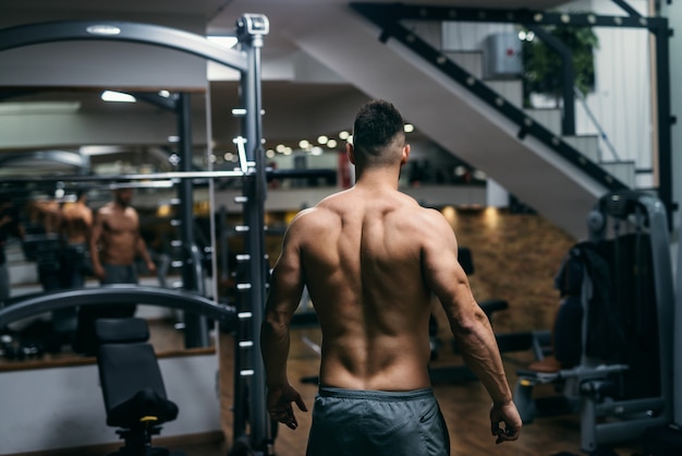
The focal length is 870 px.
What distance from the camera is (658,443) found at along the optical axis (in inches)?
149

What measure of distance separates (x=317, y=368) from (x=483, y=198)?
350 cm

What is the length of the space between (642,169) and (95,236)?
406 centimetres

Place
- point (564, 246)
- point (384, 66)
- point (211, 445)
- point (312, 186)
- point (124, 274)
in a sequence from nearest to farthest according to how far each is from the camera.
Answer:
point (211, 445) → point (384, 66) → point (124, 274) → point (564, 246) → point (312, 186)

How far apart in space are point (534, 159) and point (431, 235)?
12.2 feet

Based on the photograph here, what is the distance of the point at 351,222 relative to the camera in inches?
91.7

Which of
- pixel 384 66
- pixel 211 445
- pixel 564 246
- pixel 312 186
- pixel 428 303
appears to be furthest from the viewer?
pixel 312 186

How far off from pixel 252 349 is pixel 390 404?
1.88m

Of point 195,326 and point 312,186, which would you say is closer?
point 195,326

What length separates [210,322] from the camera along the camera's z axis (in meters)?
5.17

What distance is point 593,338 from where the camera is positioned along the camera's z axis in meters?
4.73

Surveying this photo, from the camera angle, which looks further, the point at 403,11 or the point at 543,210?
the point at 543,210

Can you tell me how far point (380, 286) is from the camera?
2283 millimetres

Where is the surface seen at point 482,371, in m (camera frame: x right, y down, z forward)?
(0.36, 0.37, 2.23)

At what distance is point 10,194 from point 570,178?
175 inches

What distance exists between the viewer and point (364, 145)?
2328 mm

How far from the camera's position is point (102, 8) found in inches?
195

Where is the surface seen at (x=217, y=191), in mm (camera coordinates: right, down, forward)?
(-1653, -488, 11672)

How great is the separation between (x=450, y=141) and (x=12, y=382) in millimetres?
3320

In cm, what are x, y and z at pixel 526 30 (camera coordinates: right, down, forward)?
(132, -141, 621)

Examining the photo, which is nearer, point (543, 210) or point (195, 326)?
point (195, 326)

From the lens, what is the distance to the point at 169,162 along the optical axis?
5.81 meters

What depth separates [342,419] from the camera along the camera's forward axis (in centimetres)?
227
